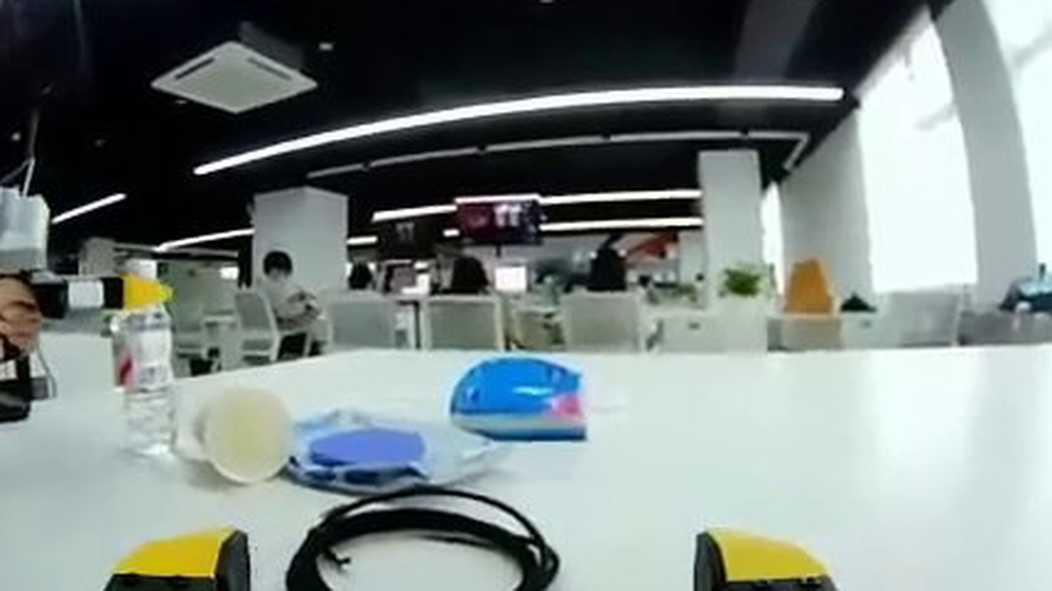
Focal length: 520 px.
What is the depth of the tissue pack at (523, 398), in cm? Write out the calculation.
Physical size ≈ 13.5 cm
Opposite edges: (449, 398), (582, 398)
Apparent size = 582 - 449 = 133 px
Depth = focal length · physical size / apparent size = 520 · 13.5 / 133 = 52.8 cm
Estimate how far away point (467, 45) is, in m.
3.452
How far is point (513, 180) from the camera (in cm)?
506.3
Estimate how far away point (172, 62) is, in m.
2.985
